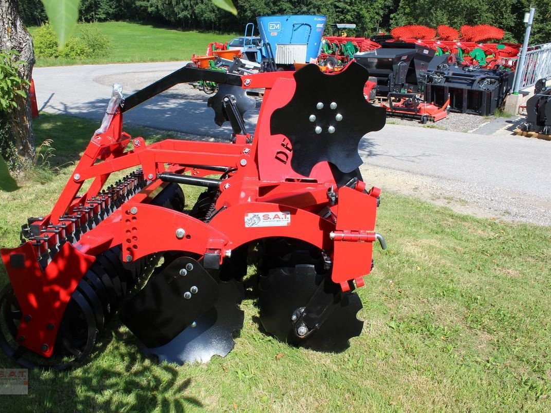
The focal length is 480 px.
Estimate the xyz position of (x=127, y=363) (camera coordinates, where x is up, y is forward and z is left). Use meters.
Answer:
(-1.03, 3.16, 0.97)

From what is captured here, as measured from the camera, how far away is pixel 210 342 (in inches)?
132

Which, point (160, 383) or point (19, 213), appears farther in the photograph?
point (19, 213)

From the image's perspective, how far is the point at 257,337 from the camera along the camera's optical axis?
3479 mm

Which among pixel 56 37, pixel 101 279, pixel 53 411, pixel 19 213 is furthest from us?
pixel 19 213

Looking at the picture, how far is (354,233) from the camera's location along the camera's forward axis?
9.20ft

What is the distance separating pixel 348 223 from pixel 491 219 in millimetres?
3593

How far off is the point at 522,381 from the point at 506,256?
6.16 feet

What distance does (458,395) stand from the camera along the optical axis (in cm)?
297

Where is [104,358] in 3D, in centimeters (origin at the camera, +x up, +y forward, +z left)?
(-100, 317, 113)

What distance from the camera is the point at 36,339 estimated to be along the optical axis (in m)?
2.88

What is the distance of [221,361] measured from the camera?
3.24m

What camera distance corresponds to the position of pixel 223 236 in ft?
9.46

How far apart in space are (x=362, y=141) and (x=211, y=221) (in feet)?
24.0

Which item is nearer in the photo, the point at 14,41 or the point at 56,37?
the point at 56,37

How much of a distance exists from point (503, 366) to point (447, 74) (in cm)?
1106

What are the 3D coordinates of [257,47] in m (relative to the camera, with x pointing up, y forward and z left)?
(5.83, 17.66, 0.64)

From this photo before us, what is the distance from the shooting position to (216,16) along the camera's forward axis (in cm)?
4379

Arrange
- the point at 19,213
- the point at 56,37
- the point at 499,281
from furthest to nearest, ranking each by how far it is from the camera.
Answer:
the point at 19,213
the point at 499,281
the point at 56,37

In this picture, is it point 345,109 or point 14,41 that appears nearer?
point 345,109

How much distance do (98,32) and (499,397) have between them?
96.2 feet

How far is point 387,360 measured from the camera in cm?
329

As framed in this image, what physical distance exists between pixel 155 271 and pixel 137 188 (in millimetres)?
1347
